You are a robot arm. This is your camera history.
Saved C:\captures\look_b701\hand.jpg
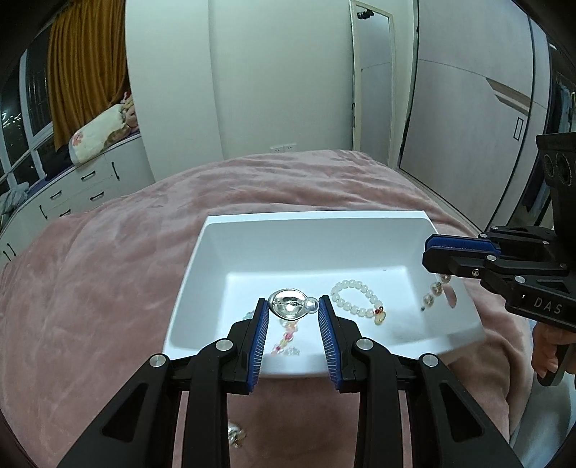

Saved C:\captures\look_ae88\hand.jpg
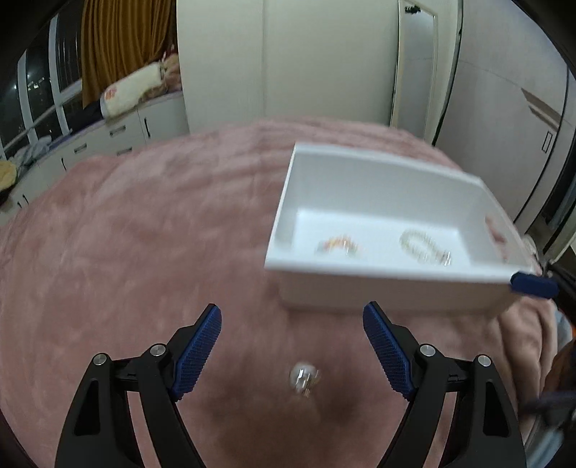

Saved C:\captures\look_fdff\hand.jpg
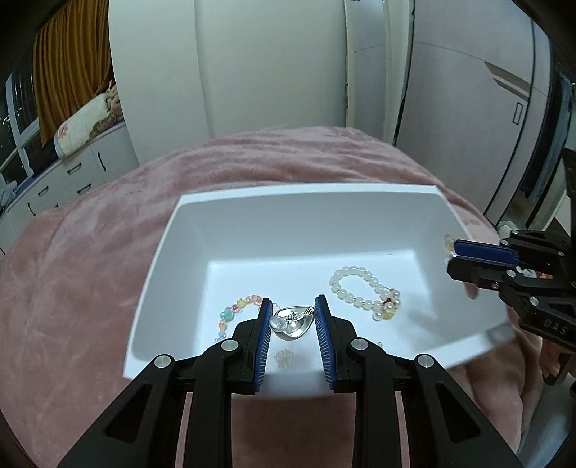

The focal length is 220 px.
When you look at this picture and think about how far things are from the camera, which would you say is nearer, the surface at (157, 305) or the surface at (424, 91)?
surface at (157, 305)

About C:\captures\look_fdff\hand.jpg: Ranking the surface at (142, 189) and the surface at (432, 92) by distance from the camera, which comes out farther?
surface at (432, 92)

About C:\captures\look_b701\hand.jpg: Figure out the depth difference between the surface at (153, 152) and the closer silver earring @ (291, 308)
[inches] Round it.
29

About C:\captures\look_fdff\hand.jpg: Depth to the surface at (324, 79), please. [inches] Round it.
39

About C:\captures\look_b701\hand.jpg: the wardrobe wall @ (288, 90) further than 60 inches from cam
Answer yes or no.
No.

